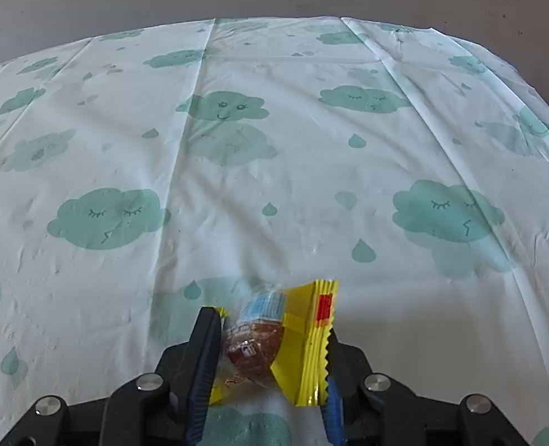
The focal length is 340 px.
Tell me the distance from the viewpoint to pixel (182, 6). (in cm) No need to be exact. Format: JSON
Answer: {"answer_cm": 89}
How far away does pixel (300, 230) sit from the point where this was shot? (in cm) No need to be exact. Format: JSON
Answer: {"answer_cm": 16}
Pixel (300, 444) vs pixel (524, 195): is the first one nearer the camera? Format: JSON
Answer: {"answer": true}
How far into the scene is pixel (27, 364), counting from the camera? (in cm) No need to be exact. Format: JSON
Answer: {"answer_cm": 11}
what depth is pixel (168, 199) at
(in cm) No need to be exact. Format: JSON
Answer: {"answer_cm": 17}
Please estimate how far pixel (168, 199) lies from pixel (182, 6). (in cm) No need to be exact. Format: JSON
Answer: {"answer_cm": 101}
